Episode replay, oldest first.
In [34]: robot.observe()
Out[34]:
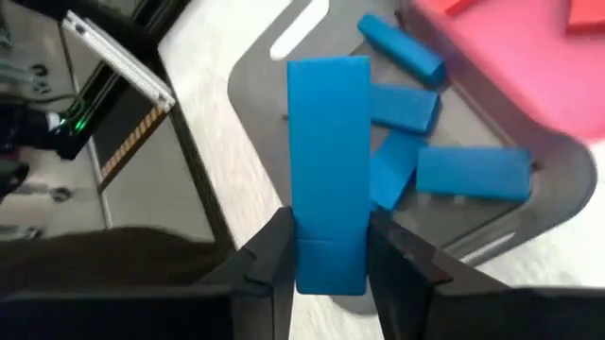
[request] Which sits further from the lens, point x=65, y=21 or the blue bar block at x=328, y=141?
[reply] Point x=65, y=21.
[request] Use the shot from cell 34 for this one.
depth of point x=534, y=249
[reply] About 7.6 inches from the camera.
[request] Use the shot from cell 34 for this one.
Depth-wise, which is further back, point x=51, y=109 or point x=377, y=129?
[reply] Point x=51, y=109 is more distant.
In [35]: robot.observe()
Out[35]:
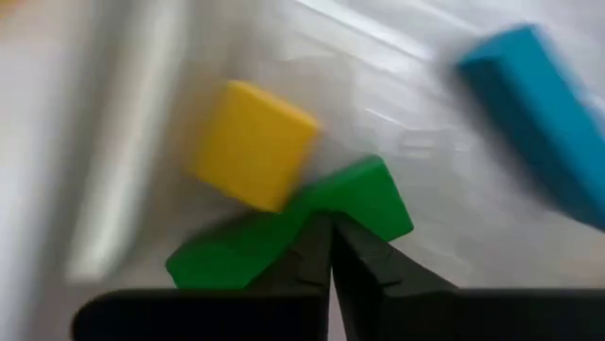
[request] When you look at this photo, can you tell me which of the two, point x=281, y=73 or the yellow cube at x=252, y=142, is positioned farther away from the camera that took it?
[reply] Point x=281, y=73, by depth.
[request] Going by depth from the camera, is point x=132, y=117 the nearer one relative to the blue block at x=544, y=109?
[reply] no
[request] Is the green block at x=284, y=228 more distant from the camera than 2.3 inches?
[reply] yes
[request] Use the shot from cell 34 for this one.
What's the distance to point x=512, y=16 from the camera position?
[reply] About 8.2 inches.
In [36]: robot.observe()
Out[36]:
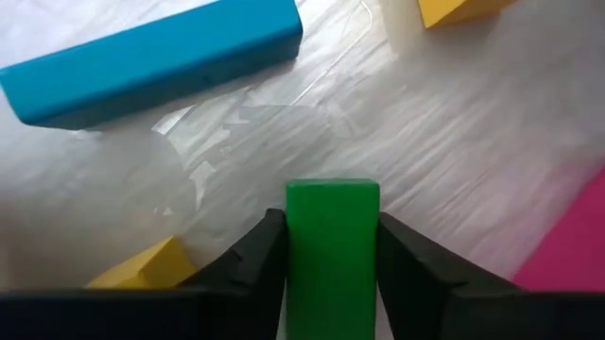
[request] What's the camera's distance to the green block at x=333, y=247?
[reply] Somewhere near 3.7 inches.
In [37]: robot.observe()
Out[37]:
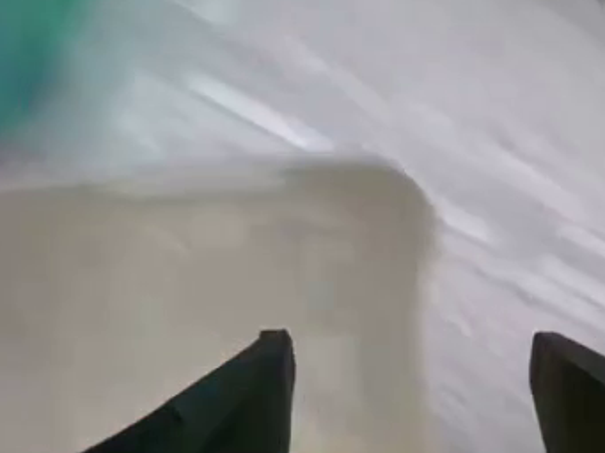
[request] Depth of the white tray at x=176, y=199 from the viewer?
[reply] The white tray at x=176, y=199 sits about 9.6 inches away.
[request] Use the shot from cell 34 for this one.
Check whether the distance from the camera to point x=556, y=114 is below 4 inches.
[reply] no
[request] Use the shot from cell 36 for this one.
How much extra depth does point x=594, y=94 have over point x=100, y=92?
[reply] 1.5 inches farther.
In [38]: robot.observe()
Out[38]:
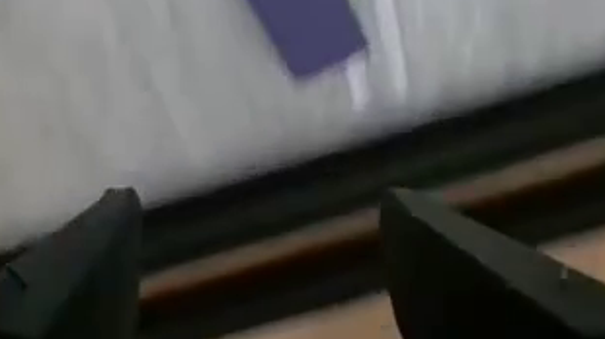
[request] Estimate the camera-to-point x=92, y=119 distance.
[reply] Roughly 8.1 inches.
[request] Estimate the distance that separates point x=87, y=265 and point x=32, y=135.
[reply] ~5.6 inches
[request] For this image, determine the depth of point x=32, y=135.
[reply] The camera is 8.0 inches from point x=32, y=135.
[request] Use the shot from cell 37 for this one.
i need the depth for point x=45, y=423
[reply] The depth is 9.4 inches.
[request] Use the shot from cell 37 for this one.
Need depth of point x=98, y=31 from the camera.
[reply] Looks like 9.5 inches.
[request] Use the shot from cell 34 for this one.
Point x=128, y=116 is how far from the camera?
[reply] The camera is 18.3 inches from point x=128, y=116.
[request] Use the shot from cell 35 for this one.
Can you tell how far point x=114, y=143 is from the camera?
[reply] 4.6 inches or so.
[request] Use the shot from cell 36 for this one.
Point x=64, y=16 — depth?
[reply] The camera is 3.8 inches from point x=64, y=16.
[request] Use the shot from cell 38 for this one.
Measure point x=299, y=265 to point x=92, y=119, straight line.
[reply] approx 4.5 inches
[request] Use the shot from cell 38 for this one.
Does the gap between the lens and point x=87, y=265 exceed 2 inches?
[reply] yes
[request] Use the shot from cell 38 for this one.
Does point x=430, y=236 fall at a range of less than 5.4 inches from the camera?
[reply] yes
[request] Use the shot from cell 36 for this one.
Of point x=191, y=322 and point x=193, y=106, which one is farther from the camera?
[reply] Point x=193, y=106.
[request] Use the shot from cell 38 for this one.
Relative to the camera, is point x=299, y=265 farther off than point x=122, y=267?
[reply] yes
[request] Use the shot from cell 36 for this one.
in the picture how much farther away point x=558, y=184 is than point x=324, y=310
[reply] That's about 0.9 inches.
